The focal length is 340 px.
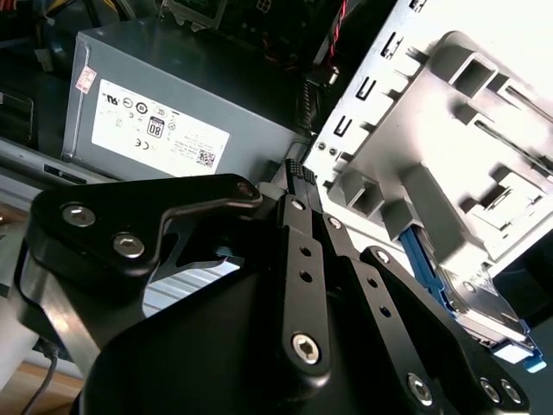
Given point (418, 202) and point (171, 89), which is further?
point (418, 202)

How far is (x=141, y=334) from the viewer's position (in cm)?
6.0

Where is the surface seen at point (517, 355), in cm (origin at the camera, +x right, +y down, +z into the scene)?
(21.5, 13.4, 30.1)

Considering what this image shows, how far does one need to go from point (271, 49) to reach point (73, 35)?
0.609 ft

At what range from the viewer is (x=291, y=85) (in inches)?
11.20

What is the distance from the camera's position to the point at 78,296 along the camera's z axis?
68mm

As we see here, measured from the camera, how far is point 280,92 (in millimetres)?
252

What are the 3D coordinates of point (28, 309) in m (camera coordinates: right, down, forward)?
(-0.057, 0.024, 0.078)

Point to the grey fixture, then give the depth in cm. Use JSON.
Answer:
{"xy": [449, 111], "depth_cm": 33.9}

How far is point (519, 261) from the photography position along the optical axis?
4.892 feet

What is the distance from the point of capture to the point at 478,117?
0.316 m

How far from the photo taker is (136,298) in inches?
2.88

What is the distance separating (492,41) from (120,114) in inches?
12.71

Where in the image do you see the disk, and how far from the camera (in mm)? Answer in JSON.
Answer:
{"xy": [480, 299], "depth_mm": 314}

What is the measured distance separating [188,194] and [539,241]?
69.17 inches

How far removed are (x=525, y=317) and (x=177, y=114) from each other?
2.088 metres

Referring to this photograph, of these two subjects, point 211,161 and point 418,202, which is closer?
point 211,161

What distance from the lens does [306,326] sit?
6.8 centimetres

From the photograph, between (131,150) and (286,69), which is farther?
(286,69)
